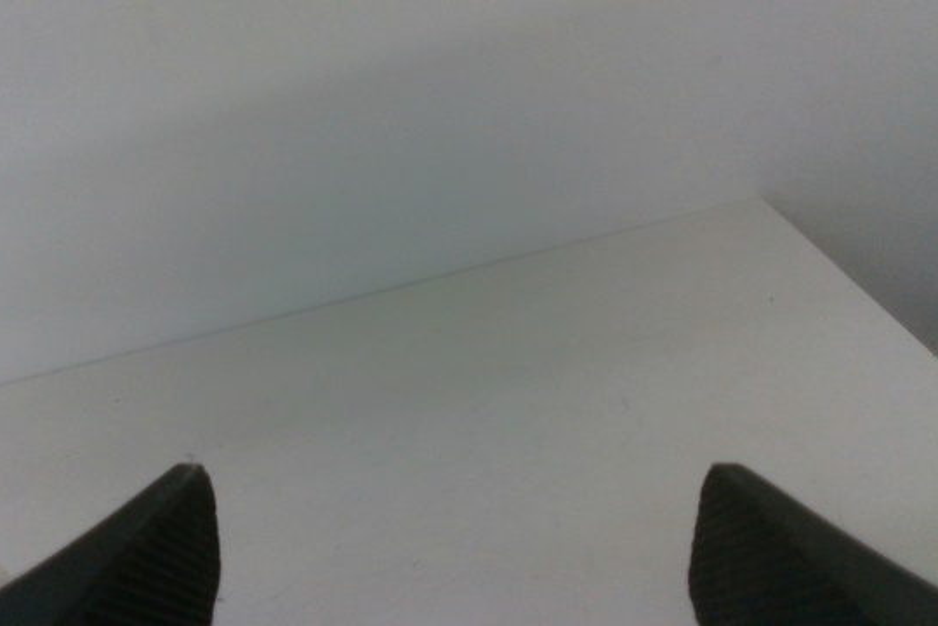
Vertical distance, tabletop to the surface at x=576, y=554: 0.0 cm
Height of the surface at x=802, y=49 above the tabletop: 10.8 cm
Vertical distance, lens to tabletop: 26.2 cm
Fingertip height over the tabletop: 18.2 cm
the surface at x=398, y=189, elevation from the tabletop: 8.5 cm
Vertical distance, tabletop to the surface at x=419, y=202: 6.9 cm
